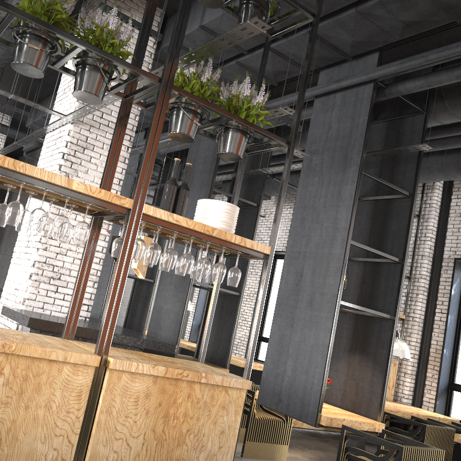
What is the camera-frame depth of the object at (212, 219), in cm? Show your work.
Edge pixels: (193, 219), (237, 220)
Real size parallel to the image plane ≈ 34.1 cm
Apparent size = √((237 − 193)² + (220 − 219)²) = 44 px
Focal length ≈ 530 px
Distance from the camera = focal length × real size / apparent size = 530 × 34.1 / 44 = 410.8 cm
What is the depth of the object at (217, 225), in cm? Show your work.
Edge pixels: (199, 222), (235, 227)
Real size parallel to the image plane ≈ 28.5 cm
Apparent size = √((235 − 199)² + (227 − 222)²) = 36 px
Distance from the camera = focal length × real size / apparent size = 530 × 28.5 / 36 = 419.6 cm
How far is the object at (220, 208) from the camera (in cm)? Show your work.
Edge pixels: (196, 206), (238, 208)
Real size parallel to the image plane ≈ 33.4 cm
Apparent size = √((238 − 196)² + (208 − 206)²) = 42 px
Distance from the camera = focal length × real size / apparent size = 530 × 33.4 / 42 = 421.5 cm
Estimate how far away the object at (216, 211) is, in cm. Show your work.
Edge pixels: (195, 211), (239, 209)
Real size parallel to the image plane ≈ 34.3 cm
Apparent size = √((239 − 195)² + (211 − 209)²) = 44 px
Distance from the camera = focal length × real size / apparent size = 530 × 34.3 / 44 = 413.2 cm
